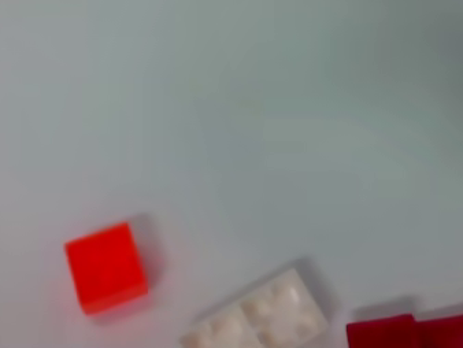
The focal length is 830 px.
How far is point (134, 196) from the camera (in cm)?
21.8
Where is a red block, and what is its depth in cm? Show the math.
Pixel: (103, 259)
Opposite edges: (95, 235), (117, 303)
Apparent size = sqrt((117 - 95)**2 + (303 - 235)**2) = 71 px
Actual size ~ 1.7 cm
Distance from the camera = focal length * actual size / apparent size = 830 * 1.7 / 71 = 19.9 cm
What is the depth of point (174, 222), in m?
0.215
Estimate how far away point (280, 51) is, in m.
0.242
